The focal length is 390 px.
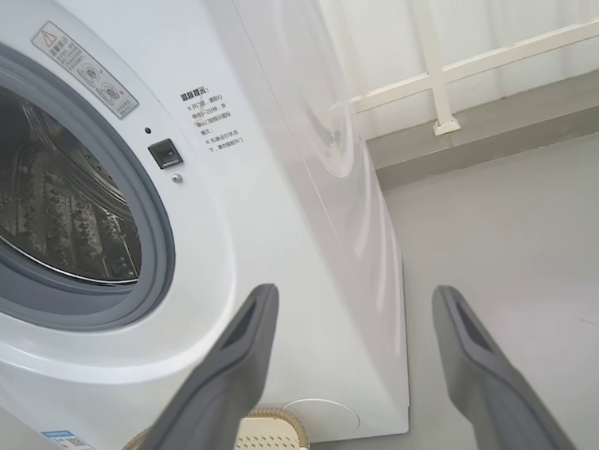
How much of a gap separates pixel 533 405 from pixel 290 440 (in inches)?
19.67

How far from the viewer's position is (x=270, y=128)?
319 mm

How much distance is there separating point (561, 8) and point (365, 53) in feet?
1.75

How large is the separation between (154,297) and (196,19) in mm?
293

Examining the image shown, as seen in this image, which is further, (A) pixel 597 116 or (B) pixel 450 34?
(B) pixel 450 34

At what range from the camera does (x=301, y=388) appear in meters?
0.47

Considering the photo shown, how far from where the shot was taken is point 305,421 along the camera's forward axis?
512 millimetres

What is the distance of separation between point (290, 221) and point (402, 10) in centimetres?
100.1

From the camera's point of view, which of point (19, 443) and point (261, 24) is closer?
point (261, 24)

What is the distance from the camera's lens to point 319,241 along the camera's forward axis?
35.4 centimetres

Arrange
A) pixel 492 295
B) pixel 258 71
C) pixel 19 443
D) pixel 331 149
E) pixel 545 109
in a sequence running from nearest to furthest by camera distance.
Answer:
pixel 258 71
pixel 331 149
pixel 492 295
pixel 19 443
pixel 545 109

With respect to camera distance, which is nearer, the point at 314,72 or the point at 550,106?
the point at 314,72

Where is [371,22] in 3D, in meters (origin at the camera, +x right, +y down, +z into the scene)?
(0.201, -0.565, 1.138)

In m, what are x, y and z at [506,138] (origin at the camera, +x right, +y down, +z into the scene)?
(0.555, -0.235, 1.025)

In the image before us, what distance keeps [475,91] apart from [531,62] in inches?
6.89

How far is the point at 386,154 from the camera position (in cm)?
121.7

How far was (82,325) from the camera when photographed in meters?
0.50

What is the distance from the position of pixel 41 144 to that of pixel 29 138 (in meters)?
0.03

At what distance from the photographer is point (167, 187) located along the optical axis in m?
0.37

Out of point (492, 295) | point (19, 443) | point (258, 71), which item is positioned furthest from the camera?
point (19, 443)

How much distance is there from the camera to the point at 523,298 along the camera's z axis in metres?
0.63

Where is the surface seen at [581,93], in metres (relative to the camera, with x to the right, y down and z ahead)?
(0.772, -0.364, 1.022)

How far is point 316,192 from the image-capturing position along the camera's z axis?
37.3cm
